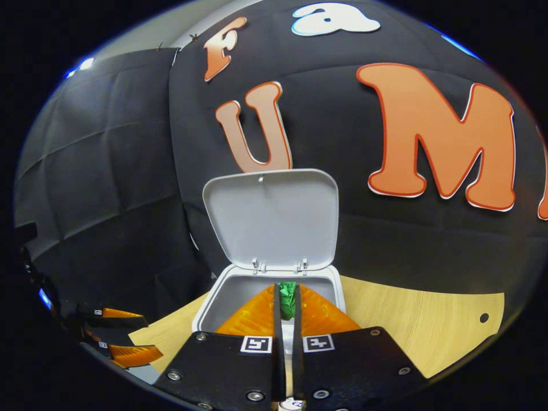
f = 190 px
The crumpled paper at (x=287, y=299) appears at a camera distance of 12.0 cm.
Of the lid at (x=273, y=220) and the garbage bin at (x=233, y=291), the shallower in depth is the lid.
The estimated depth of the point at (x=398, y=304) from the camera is 37.9 cm.
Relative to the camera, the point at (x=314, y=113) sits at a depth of 35.1 cm.
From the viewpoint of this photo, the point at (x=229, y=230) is 26.0 cm away.
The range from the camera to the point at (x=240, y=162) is 53.1 cm.
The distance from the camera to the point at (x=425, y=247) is 30.6 cm.
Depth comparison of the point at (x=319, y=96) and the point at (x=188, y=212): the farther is the point at (x=188, y=212).
